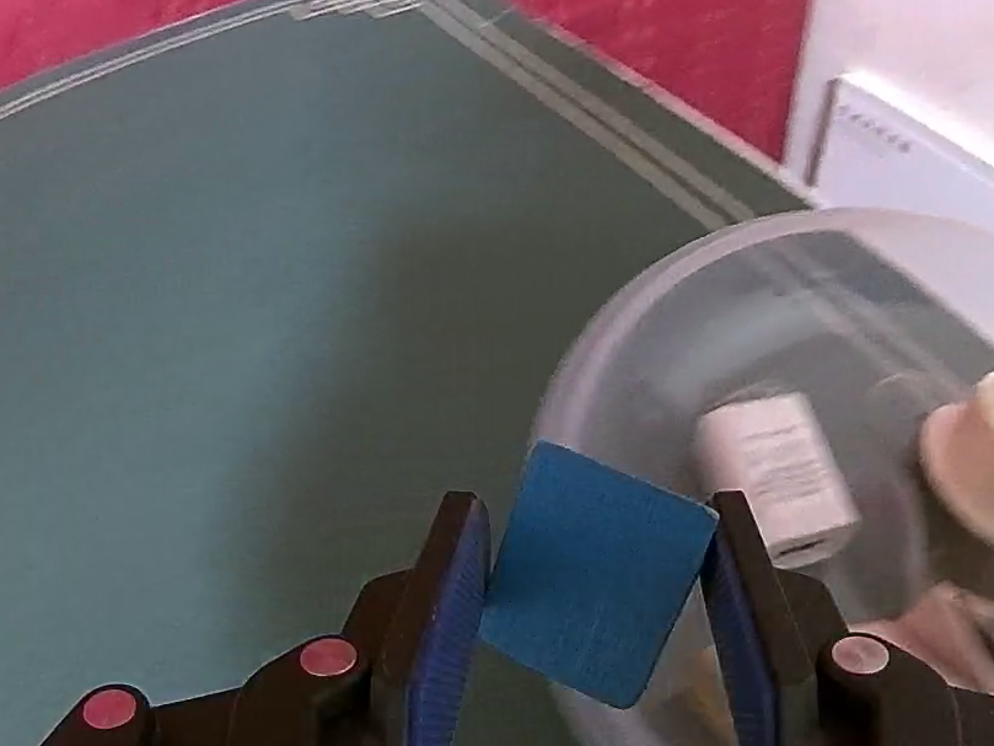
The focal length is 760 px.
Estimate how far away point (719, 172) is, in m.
0.317
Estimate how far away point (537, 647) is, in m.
0.114
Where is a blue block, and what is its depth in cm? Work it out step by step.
Location: (598, 563)
Endpoints: (503, 541), (678, 613)
Apparent span = √((678 − 503)² + (613 − 541)²) = 189 px
Real span ≈ 2.9 cm
Distance = focal length × real span / apparent span = 760 × 2.9 / 189 = 11.7 cm
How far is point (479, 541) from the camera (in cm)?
11.6
